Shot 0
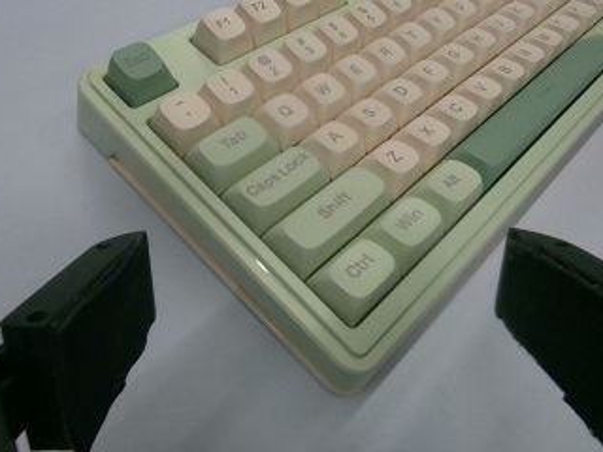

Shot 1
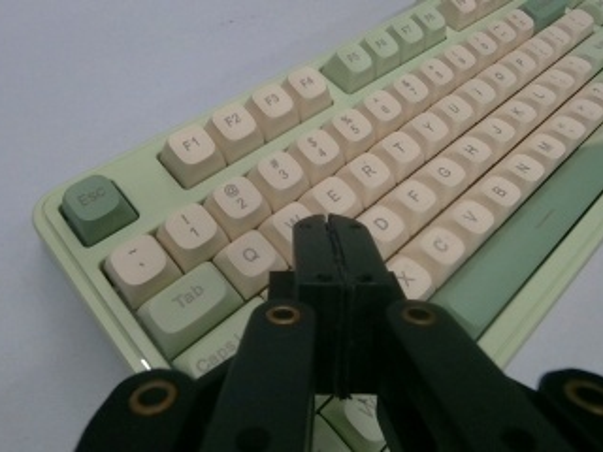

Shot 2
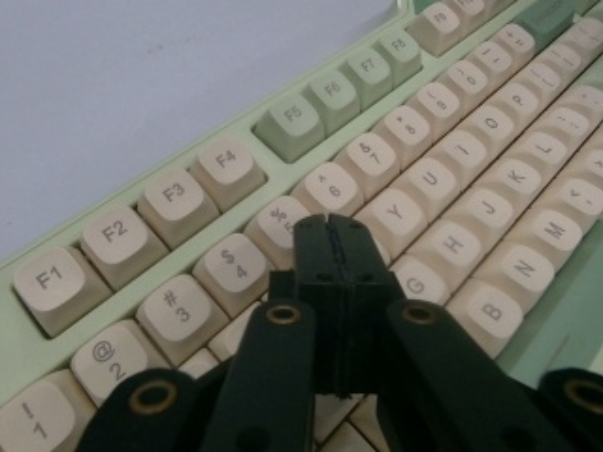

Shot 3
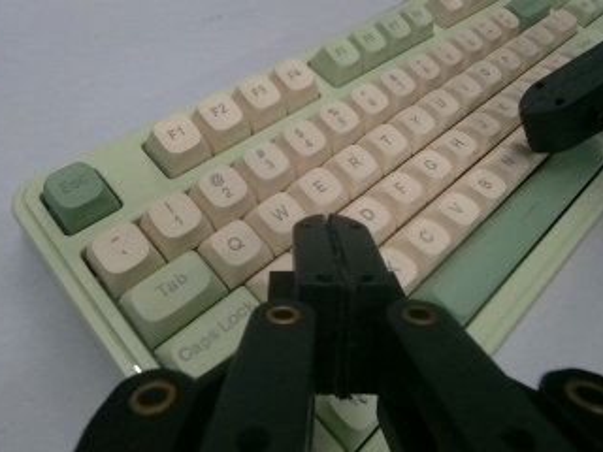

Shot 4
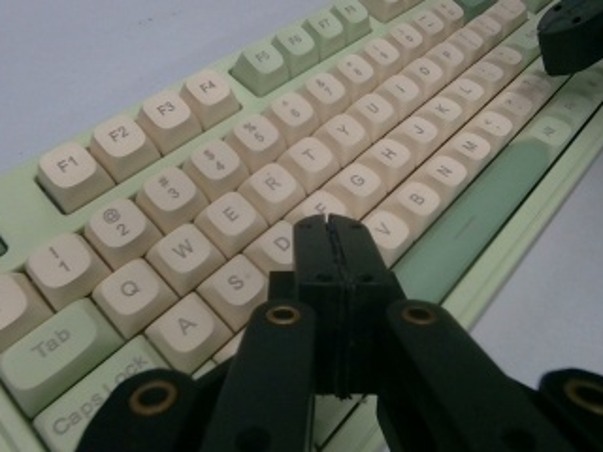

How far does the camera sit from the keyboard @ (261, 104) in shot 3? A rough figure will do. 16 cm
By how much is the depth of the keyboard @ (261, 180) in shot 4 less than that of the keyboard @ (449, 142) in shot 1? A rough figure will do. 4 cm
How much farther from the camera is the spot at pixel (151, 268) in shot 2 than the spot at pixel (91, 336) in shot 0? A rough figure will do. 5 cm
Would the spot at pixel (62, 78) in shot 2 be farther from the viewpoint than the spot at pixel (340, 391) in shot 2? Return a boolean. True
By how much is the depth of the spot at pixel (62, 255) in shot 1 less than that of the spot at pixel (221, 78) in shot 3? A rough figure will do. 9 cm
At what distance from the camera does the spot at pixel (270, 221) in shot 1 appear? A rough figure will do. 14 cm
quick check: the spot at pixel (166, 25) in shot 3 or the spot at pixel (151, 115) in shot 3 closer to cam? The spot at pixel (151, 115) in shot 3
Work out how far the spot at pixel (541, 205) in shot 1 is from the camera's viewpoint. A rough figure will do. 16 cm
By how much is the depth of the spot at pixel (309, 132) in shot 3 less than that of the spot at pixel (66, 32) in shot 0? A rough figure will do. 5 cm
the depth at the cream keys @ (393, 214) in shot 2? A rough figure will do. 13 cm
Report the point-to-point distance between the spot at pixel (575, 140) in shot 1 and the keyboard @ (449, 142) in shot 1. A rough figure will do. 6 cm
